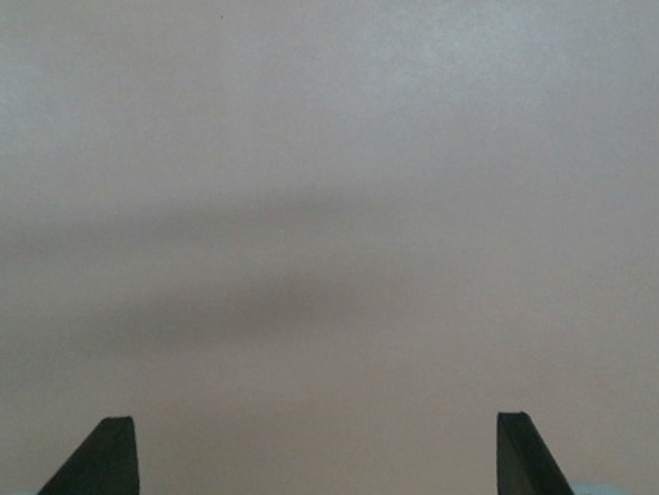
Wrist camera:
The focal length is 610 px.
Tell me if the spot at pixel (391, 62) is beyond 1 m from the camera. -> No
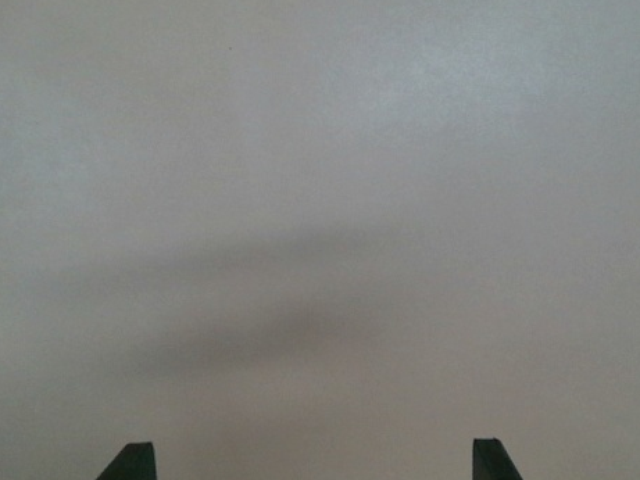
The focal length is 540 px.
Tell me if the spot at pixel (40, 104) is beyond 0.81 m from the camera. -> No
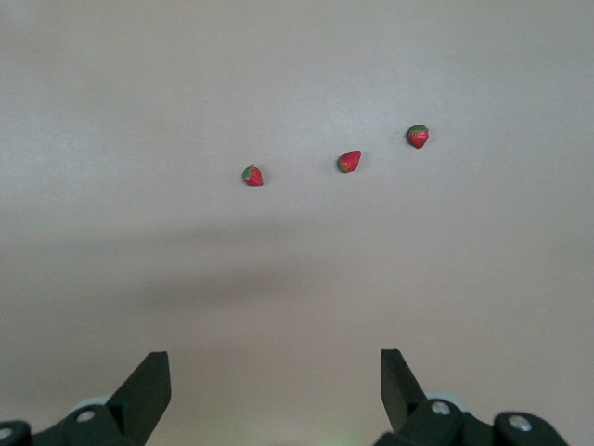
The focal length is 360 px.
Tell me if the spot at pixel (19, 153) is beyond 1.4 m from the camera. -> No
